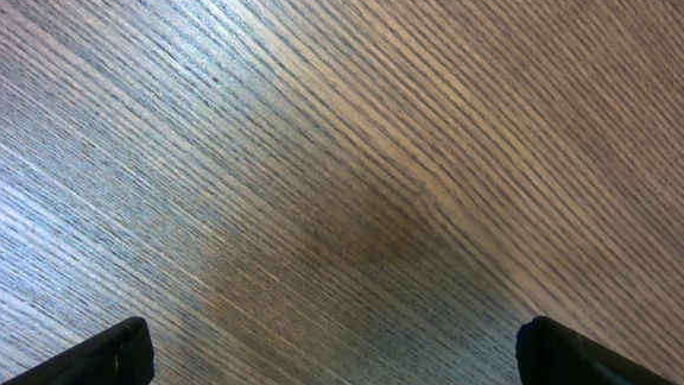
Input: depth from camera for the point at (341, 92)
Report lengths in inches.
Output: 4.6 inches.
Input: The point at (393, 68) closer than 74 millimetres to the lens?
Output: No.
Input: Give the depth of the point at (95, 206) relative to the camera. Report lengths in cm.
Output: 11.4 centimetres.
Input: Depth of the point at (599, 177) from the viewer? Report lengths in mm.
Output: 125 millimetres.
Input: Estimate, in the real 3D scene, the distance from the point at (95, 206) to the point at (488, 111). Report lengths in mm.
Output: 123 millimetres.
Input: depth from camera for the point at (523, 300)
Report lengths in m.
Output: 0.127 metres.
